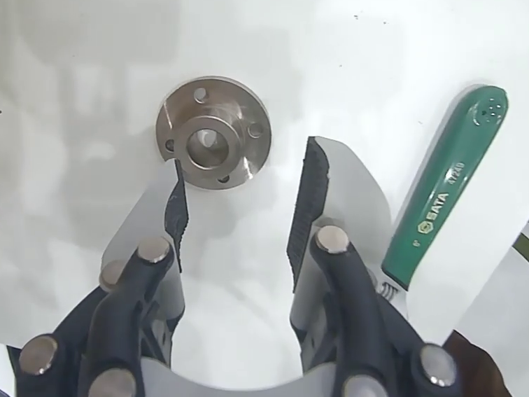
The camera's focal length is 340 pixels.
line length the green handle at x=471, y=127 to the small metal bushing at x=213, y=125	0.117 m
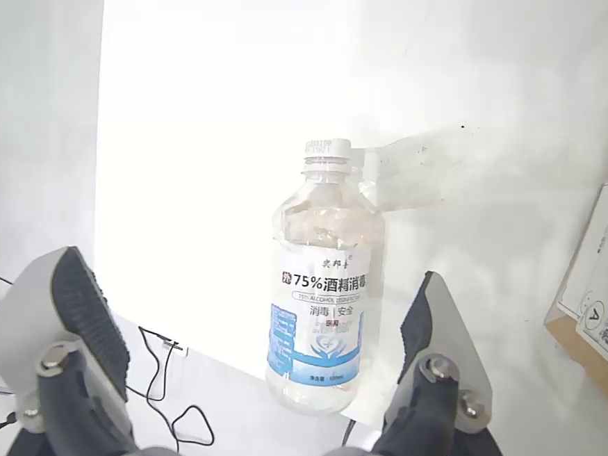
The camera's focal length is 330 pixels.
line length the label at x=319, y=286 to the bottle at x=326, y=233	0.032 m
